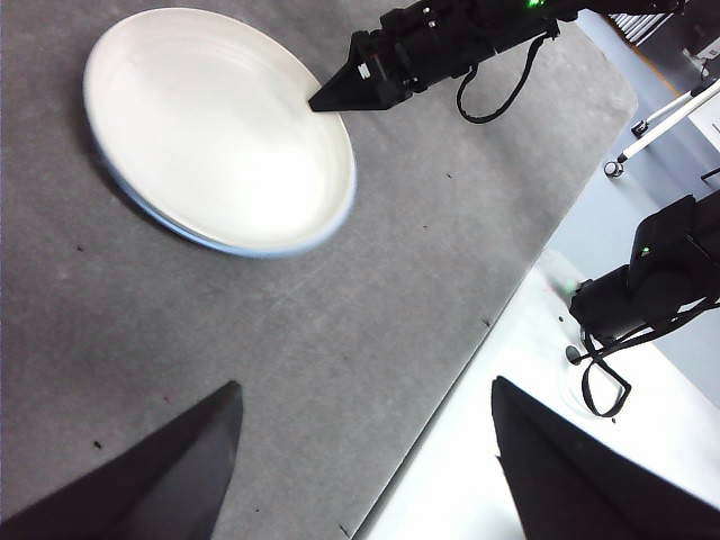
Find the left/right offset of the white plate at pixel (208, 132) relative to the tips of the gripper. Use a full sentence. The lateral offset of the white plate from the gripper fingertips is 13 centimetres left.
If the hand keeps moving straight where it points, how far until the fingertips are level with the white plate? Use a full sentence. The forward distance from the fingertips along the approach axis to the white plate is 31 centimetres.
